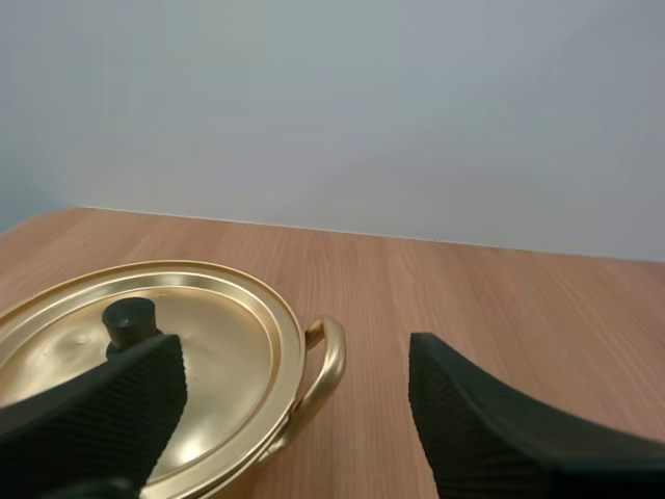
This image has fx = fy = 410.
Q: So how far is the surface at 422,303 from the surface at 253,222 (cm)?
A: It's about 23.3 cm.
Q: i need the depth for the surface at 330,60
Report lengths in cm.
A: That's 39.9 cm.
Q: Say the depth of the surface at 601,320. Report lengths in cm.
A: Depth: 39.1 cm.
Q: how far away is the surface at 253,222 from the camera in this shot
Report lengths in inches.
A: Somewhere near 19.7 in.
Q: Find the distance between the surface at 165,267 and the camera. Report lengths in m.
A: Close to 0.271 m.
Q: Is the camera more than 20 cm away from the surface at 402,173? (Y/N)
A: Y.
